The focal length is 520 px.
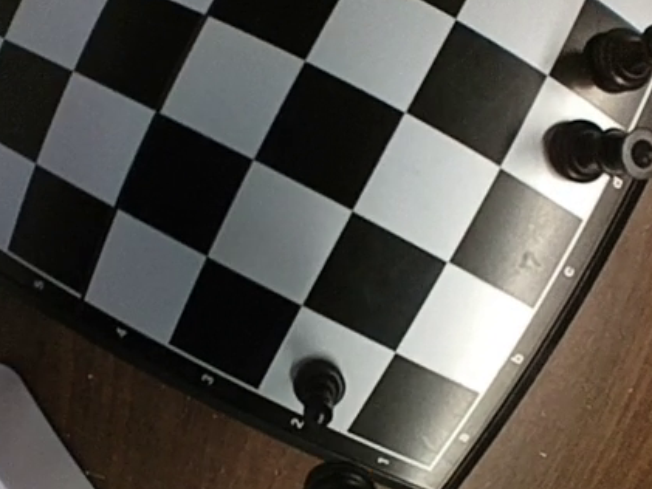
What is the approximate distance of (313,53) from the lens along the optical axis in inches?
5.48

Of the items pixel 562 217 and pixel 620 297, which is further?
pixel 620 297

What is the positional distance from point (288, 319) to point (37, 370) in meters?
0.107

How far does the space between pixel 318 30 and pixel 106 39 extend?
0.064 meters

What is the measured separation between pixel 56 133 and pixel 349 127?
0.090 m

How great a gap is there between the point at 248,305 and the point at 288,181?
0.126ft

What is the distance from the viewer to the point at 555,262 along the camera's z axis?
14.7 centimetres

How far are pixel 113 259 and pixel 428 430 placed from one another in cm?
11.3

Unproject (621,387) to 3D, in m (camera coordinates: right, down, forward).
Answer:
(0.113, 0.054, 0.172)

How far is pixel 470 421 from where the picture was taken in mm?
157

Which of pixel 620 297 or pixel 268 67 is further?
pixel 620 297

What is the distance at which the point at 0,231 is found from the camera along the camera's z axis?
15.2 cm

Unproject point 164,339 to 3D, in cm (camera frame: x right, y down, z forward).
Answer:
(-5.0, 2.9, 15.6)

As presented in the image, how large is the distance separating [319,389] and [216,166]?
71 mm

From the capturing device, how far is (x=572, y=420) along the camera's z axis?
174mm

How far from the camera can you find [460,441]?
0.159 m

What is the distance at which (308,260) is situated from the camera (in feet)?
0.491

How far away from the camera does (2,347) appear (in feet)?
0.578

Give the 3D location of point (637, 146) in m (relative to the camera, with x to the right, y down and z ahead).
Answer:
(0.072, -0.023, 0.105)

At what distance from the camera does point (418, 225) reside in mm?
147
